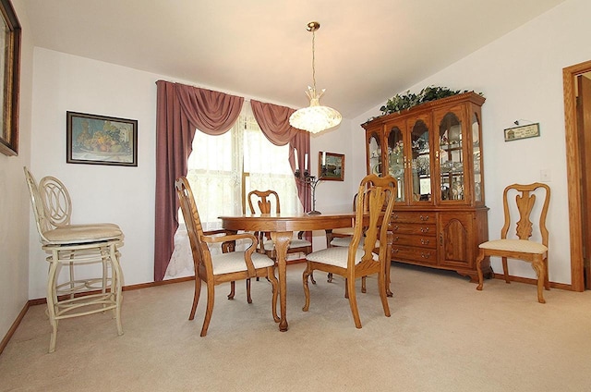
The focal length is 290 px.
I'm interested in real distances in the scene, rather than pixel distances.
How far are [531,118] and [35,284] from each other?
4.98 meters

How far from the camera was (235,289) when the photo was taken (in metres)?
2.85

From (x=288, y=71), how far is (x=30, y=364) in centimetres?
322

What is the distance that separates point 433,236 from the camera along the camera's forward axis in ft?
10.7

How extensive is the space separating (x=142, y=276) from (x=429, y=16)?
3.81 m

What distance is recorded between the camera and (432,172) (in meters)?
3.36

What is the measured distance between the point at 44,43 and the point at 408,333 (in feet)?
12.3

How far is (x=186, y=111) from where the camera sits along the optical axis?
3.19 meters

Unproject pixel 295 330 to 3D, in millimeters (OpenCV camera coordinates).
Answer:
(-3, 880, 1876)

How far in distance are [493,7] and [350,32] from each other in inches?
52.3

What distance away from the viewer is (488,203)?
327 centimetres

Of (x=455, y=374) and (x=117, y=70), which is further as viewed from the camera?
(x=117, y=70)

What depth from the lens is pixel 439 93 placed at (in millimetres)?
3344

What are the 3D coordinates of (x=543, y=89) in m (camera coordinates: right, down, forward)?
(2.48, -1.07, 2.87)

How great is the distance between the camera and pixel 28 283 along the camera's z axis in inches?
96.6

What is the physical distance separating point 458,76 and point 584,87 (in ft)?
3.83

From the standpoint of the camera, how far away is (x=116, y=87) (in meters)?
2.93

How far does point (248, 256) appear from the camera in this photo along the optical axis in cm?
189

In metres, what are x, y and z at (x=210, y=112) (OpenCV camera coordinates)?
(-0.99, -0.97, 3.33)

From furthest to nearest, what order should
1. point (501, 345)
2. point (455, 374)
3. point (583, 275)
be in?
point (583, 275) → point (501, 345) → point (455, 374)

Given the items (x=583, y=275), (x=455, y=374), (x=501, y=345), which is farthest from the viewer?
(x=583, y=275)

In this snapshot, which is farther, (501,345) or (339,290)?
(339,290)

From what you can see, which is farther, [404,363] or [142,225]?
[142,225]
